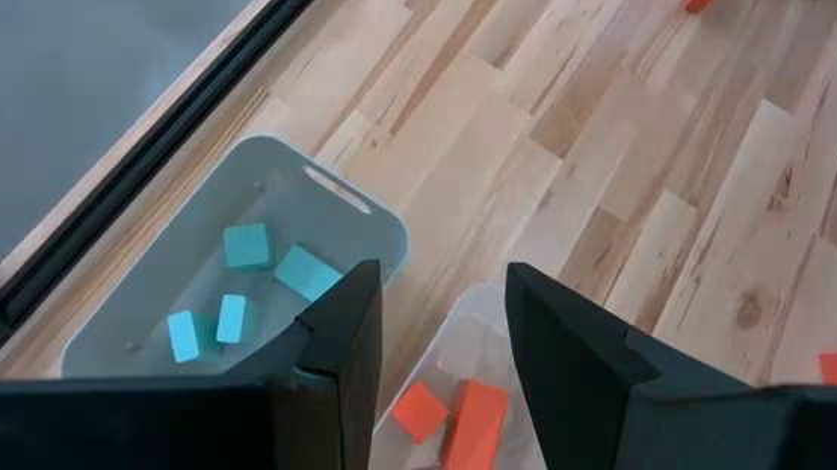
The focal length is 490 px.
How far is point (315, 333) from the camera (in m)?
0.072
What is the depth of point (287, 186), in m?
0.390
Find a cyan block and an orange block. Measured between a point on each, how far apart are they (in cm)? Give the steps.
Cyan block: pixel (305, 274), depth ≈ 37.0 cm
Orange block: pixel (463, 439), depth ≈ 32.8 cm
Gap across the image ≈ 15.5 cm
Depth gap = 37.0 - 32.8 = 4.2 cm
Total distance = √(gap across the image² + depth gap²) = √(15.5² + 4.2²) = 16.1 cm
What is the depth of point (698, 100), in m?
0.467
